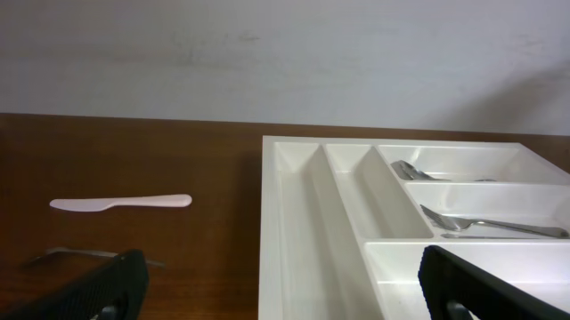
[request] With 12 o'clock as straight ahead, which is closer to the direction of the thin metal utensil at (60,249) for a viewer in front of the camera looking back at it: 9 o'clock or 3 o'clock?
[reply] 3 o'clock.
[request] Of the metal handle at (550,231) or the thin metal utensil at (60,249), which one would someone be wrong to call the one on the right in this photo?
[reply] The thin metal utensil.
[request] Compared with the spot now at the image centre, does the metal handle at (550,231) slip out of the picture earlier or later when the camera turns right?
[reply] Later.
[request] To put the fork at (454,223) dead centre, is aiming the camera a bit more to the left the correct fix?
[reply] No.
